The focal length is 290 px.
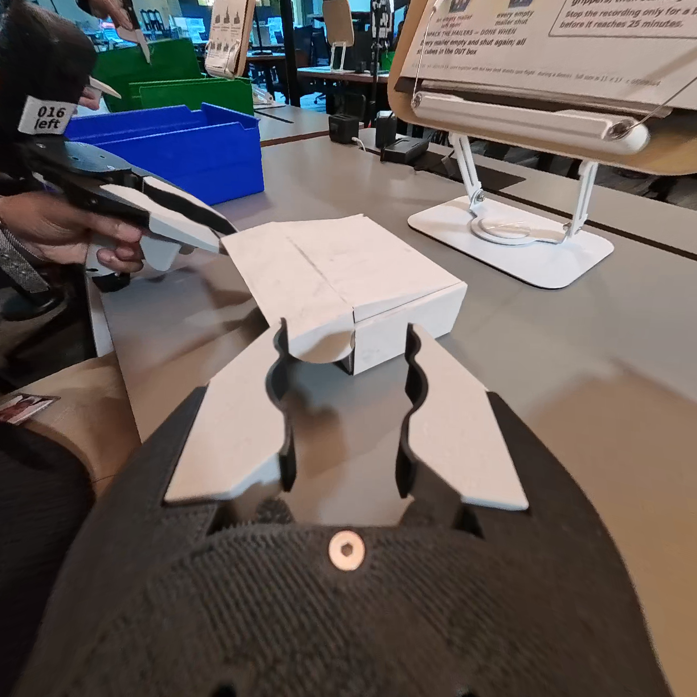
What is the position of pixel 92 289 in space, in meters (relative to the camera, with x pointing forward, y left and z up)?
(0.679, 0.595, 0.136)

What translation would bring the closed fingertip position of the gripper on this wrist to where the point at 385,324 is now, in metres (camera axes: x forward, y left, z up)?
(0.056, -0.026, 0.003)

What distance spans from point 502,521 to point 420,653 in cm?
2.9

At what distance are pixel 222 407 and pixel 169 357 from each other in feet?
0.676

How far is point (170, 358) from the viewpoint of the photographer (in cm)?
25.1

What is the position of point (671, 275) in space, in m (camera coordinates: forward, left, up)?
(0.327, -0.362, 0.082)

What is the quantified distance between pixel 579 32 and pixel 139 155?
468 millimetres

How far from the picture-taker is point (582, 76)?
8.69 inches

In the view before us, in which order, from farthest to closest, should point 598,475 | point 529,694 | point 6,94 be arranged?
point 6,94, point 598,475, point 529,694

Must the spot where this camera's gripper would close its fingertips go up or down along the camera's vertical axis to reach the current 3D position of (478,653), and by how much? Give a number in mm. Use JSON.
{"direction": "down", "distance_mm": 56}

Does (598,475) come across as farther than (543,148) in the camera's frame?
No

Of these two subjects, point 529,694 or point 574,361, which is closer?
point 529,694

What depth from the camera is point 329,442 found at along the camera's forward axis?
0.651 feet

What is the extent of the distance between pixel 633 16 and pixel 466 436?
0.323m

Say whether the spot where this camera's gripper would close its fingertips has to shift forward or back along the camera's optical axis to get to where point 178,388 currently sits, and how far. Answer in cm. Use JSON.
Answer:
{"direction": "forward", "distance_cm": 7.8}

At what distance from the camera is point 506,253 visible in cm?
35.9

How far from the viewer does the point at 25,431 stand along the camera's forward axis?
0.836 ft

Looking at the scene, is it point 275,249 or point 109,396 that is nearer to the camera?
point 275,249

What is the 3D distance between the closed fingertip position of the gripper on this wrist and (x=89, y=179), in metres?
0.251

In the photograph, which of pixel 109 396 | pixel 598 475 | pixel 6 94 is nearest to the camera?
pixel 598 475

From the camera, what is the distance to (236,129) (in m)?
0.426

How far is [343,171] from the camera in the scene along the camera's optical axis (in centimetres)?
58.5

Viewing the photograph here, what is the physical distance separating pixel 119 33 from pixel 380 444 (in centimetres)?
118.6

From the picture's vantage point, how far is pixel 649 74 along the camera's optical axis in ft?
0.650

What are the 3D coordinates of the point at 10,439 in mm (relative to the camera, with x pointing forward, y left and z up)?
(234, 270, -73)

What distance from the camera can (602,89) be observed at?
0.704 ft

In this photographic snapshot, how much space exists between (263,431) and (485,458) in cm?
5.6
